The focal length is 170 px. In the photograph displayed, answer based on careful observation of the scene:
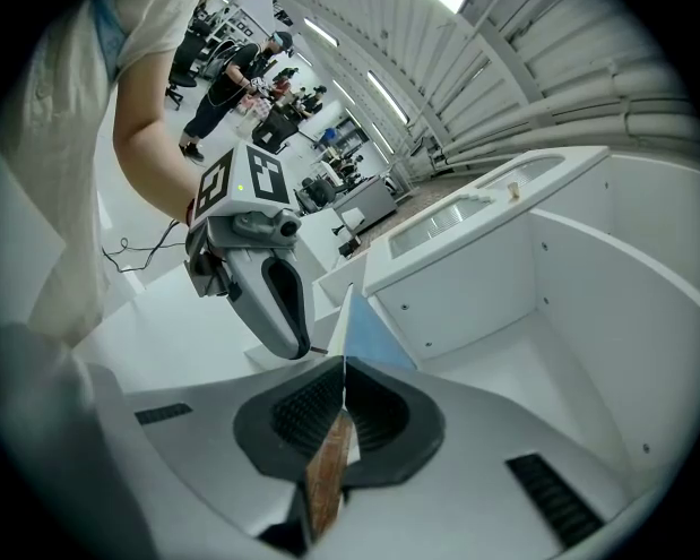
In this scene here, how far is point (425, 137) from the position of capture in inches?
93.86

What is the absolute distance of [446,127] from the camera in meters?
1.888

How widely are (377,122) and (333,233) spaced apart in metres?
3.653

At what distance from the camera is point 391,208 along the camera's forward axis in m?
2.327

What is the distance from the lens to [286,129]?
6.056 ft

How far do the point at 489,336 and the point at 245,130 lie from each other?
3865 millimetres

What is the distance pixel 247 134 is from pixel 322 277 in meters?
3.355

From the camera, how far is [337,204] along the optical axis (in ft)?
7.825

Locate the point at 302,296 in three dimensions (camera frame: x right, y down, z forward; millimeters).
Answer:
(-47, 17, 165)

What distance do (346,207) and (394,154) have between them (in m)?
2.517

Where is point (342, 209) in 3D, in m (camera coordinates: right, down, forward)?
(-0.116, -1.033, 2.400)

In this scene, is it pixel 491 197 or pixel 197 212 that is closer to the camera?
pixel 197 212

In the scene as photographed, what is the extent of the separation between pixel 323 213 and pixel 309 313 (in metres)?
1.887

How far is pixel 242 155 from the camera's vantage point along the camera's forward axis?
10.3 centimetres

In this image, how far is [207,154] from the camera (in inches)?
67.80

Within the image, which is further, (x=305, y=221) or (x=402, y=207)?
(x=402, y=207)

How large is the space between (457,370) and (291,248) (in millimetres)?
404

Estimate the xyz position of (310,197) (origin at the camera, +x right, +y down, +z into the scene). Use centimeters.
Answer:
(-64.0, -133.4, 255.7)

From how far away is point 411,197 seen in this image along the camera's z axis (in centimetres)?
257.7

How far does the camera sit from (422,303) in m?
0.304

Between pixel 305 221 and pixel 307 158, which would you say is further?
pixel 307 158

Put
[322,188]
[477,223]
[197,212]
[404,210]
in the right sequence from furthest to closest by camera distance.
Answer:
1. [322,188]
2. [404,210]
3. [477,223]
4. [197,212]

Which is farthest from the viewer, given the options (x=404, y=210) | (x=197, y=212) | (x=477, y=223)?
(x=404, y=210)
